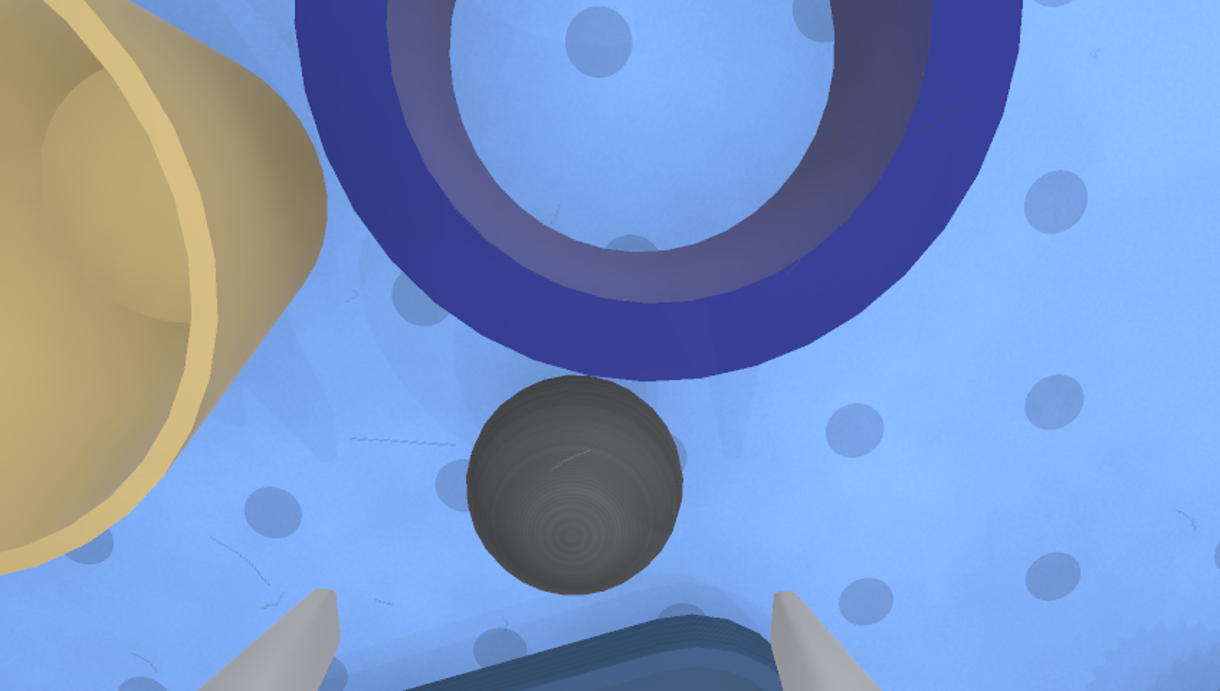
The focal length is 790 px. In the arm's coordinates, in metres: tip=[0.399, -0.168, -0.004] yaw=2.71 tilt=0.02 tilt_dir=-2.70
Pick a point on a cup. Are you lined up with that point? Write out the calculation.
Cup: at (128, 255)
Spot straight below the gripper: (562, 531)
Offset right in the image: about -0.088 m
Offset up in the image: about 0.065 m
Image right, in the arm's axes = (cos(yaw), sin(yaw)) = (cos(2.71), sin(2.71)) = (-0.908, 0.418)
Image up, in the arm's axes = (-sin(yaw), cos(yaw)) = (-0.418, -0.908)
Move = offset right * image right + offset up * image up = -0.088 * (-0.908, 0.418) + 0.065 * (-0.418, -0.908) = (0.053, -0.096) m
Goal = tip + move = (0.399, -0.168) + (0.053, -0.096) = (0.452, -0.264) m
Length of the move = sqrt(0.053^2 + (-0.096)^2) = 0.110 m
Lined up (within 0.02 m)? 0.110 >= 0.02, so no
